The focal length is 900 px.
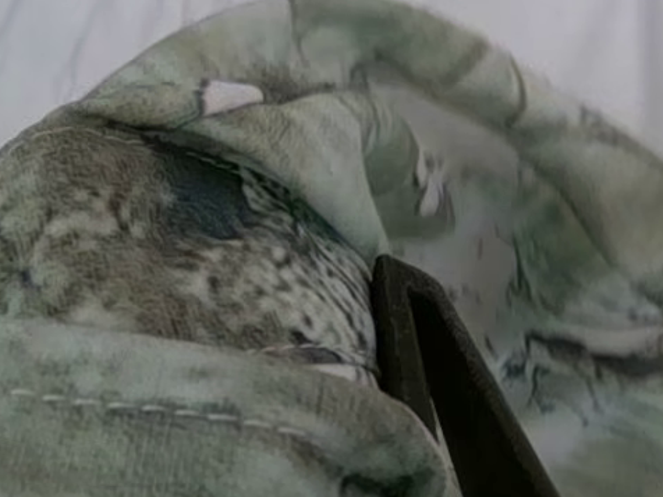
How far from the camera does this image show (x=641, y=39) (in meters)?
0.284

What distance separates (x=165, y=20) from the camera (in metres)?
0.426

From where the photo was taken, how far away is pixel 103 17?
1.486 feet

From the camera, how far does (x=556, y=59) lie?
300 millimetres
